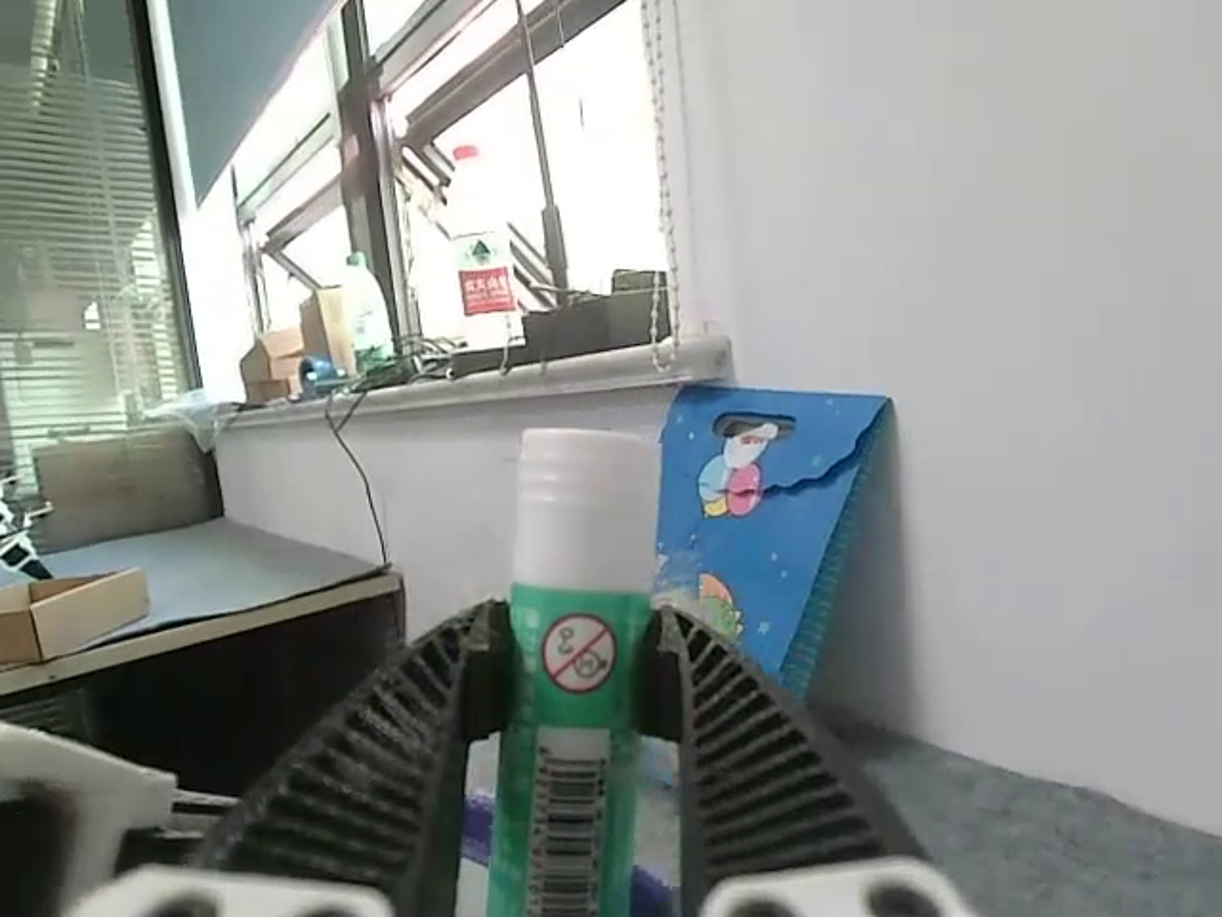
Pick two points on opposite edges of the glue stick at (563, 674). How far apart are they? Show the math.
True span ≈ 1.8 cm
Edges: (513, 671), (633, 680)
Apparent span = √((633 − 513)² + (680 − 671)²) = 120 px
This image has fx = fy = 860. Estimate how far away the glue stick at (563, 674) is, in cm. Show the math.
Distance from the camera = focal length × true span ÷ apparent span = 860 × 1.8 ÷ 120 = 12.9 cm
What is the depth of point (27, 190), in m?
2.290
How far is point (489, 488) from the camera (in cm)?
97.7
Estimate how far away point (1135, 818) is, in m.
0.437
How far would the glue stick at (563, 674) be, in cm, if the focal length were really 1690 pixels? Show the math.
Distance from the camera = focal length × true span ÷ apparent span = 1690 × 1.8 ÷ 120 = 25.4 cm
